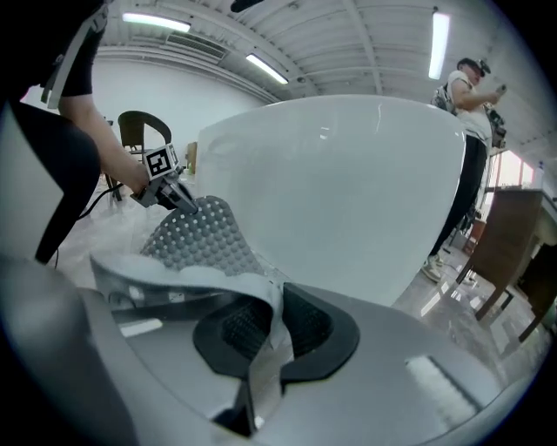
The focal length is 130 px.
**Question:** Which has the larger distance to the camera, pixel x=312, y=173 or pixel x=242, y=169?
**Answer:** Pixel x=242, y=169.

**Question:** Estimate how far from the lens pixel x=355, y=124 is.
**Answer:** 0.241 m.

**Question:** Could you estimate how far pixel x=227, y=152 is from the camera?
**Answer:** 0.595 m.

**Question:** Which is nearer to the camera, would you say: pixel x=329, y=266 or pixel x=392, y=209?
**Answer:** Pixel x=392, y=209.

**Question:** Give the depth of pixel x=322, y=148 relative to the camera.
**Answer:** 0.306 m.

**Question:** Can you estimate how far pixel x=392, y=209 is from pixel x=227, y=152?
**Answer:** 0.704 m.

**Question:** If you measured straight from pixel x=242, y=169 to pixel x=329, y=266 with a ruler, what would you get?
**Answer:** 0.498 m.

